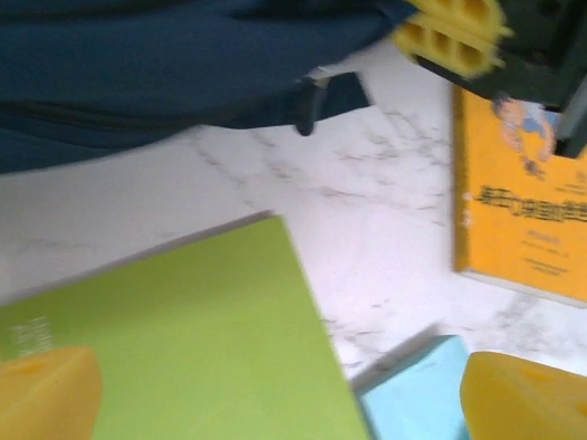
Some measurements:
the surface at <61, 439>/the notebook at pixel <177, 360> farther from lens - The notebook at pixel <177, 360>.
